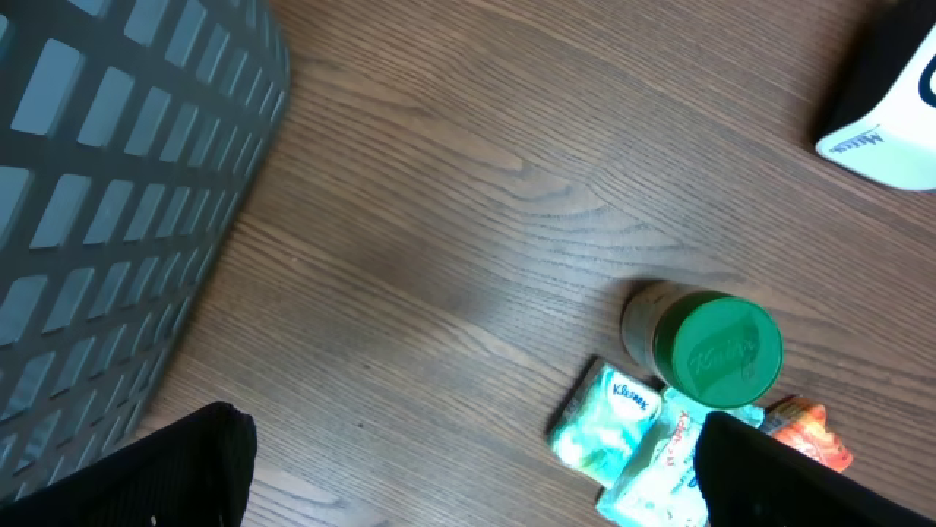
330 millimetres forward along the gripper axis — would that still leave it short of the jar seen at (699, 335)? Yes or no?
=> No
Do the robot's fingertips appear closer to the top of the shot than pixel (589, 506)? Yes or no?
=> Yes
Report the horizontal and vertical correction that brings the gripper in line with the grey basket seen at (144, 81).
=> 111 millimetres to the left, 58 millimetres up
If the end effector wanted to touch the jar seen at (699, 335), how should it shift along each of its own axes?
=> 130 millimetres to the right, 81 millimetres down, 151 millimetres forward
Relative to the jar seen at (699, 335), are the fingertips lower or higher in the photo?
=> Lower
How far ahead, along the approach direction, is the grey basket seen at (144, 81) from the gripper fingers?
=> 102 millimetres
